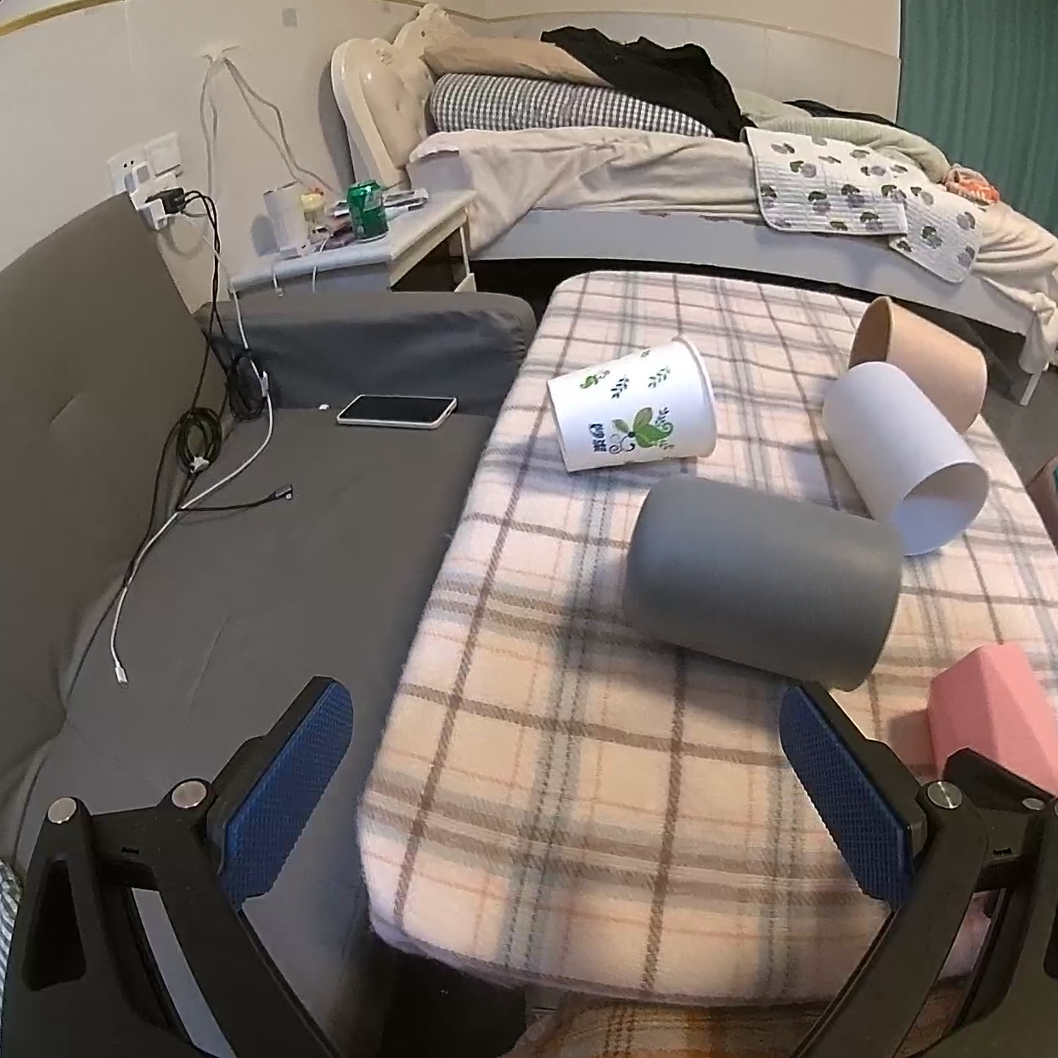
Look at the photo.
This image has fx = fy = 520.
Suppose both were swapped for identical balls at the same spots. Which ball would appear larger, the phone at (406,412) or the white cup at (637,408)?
the white cup

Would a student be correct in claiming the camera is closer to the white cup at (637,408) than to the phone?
yes

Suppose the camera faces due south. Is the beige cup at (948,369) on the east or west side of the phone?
west

